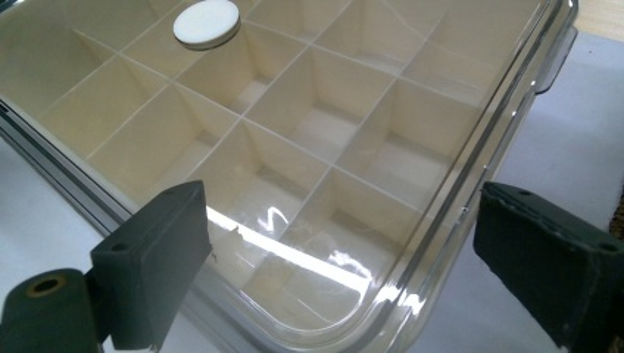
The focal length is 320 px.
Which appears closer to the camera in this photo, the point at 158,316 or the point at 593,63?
the point at 158,316

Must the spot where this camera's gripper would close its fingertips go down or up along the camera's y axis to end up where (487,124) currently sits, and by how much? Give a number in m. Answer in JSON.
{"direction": "up", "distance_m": 0.026}

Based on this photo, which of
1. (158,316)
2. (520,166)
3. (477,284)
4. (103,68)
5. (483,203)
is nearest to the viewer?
(158,316)

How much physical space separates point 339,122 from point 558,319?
16.5cm

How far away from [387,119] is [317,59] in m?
0.057

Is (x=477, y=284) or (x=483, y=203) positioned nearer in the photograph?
(x=483, y=203)

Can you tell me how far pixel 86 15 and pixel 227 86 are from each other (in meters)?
0.120

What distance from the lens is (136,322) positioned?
0.062 metres

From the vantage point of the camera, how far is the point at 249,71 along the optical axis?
23.8cm

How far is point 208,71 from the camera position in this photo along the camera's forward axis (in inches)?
8.20

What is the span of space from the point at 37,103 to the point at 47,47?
0.040 meters

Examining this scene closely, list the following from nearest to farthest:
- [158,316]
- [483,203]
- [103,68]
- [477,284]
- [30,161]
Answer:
[158,316], [483,203], [30,161], [477,284], [103,68]

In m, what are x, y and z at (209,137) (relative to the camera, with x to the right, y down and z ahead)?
(-0.070, -0.026, 0.221)

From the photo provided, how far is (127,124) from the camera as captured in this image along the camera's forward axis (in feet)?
0.588

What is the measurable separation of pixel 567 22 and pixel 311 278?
16.9 cm

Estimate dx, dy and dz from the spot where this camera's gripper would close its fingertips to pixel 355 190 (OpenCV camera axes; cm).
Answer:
(1.2, 0.0, 3.9)

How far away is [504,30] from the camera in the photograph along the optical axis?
0.594 feet

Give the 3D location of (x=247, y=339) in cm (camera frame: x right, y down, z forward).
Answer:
(-1.8, 4.6, 9.0)

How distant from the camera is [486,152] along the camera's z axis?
0.114m

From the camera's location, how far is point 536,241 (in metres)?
0.071

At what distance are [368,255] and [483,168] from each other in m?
0.080

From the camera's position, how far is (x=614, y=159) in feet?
0.596

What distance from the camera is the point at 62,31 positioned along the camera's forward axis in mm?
227

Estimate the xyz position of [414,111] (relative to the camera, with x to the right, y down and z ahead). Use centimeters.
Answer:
(5.8, -3.6, 17.9)

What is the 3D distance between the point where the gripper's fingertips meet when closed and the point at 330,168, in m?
0.035

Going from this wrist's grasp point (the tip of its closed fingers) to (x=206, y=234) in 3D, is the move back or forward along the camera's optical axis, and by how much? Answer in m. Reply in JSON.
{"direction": "back", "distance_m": 0.021}

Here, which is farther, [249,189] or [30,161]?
[249,189]
